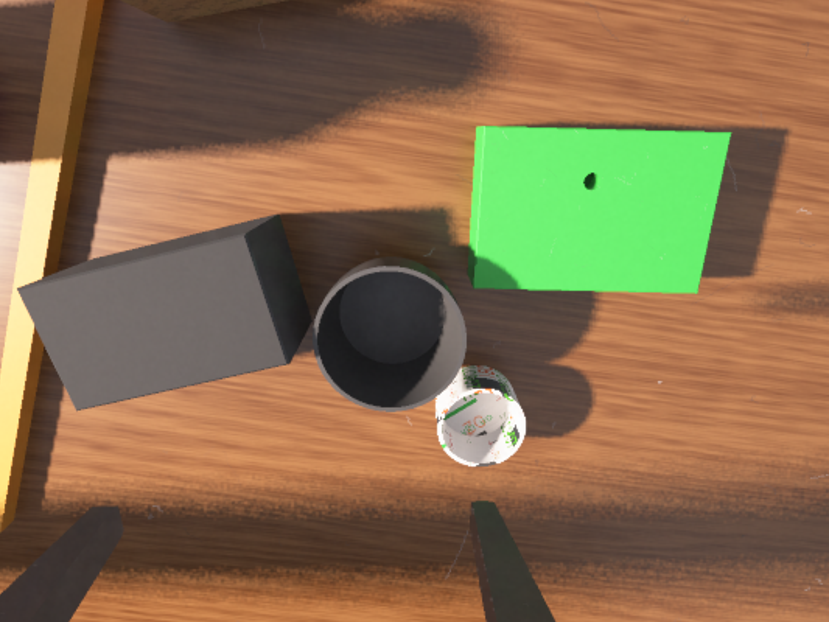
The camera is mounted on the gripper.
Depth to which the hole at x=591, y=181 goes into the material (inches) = 0.4 inches
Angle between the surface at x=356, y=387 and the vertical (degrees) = 2 degrees
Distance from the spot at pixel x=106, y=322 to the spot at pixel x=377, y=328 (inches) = 4.0 inches
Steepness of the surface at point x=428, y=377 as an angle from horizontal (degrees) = 85 degrees
